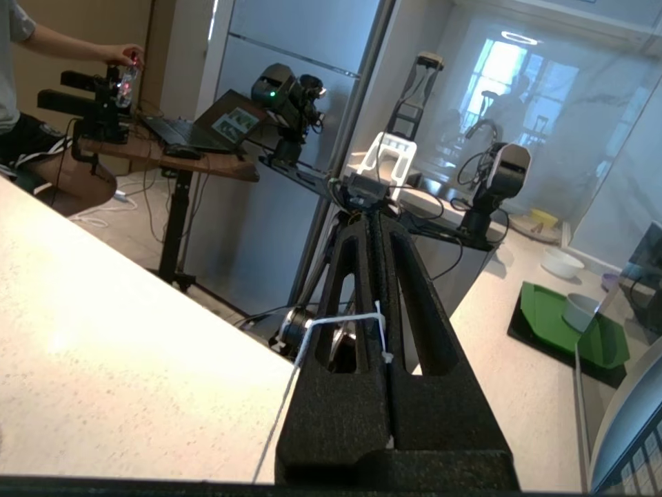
**Estimate how far from the lens point column 402, row 43 is.**
That's 1.70 m.

**the depth at point column 128, row 357?**
I'd say 0.48 m.

**Find the distance between point column 80, row 114 and the camera.**
Around 1.25 m.

**camera to point column 178, row 60 distance pls**
That's 3.32 m.

**Relative to the camera, is point column 564, row 159 farther off than point column 248, row 128?**
yes

